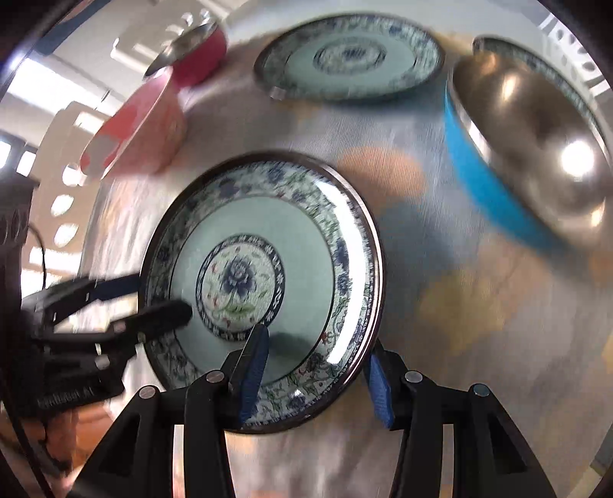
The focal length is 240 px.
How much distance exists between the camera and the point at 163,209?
0.525 ft

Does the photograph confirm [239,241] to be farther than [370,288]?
Yes

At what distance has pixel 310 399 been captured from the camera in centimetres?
9.8

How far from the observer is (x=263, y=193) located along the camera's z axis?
120 millimetres

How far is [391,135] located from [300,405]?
15.1 cm

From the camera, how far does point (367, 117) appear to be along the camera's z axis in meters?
0.119

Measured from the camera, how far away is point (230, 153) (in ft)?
0.479

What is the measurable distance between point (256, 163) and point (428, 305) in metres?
0.115

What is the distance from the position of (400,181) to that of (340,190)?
0.118 feet

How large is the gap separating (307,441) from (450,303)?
0.337ft

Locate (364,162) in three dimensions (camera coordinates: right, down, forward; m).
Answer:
(0.032, -0.056, 0.117)

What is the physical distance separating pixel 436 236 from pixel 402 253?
0.020 meters

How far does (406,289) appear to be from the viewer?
0.339ft

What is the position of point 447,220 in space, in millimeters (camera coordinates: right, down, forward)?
(70, -22, 100)

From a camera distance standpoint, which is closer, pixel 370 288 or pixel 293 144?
pixel 370 288

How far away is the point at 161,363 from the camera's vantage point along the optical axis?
0.123m

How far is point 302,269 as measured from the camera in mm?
113

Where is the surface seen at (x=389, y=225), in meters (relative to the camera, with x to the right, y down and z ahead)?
(0.041, -0.020, 0.110)

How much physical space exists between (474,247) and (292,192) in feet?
0.314

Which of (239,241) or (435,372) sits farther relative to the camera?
(239,241)

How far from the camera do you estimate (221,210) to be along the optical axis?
0.129 meters
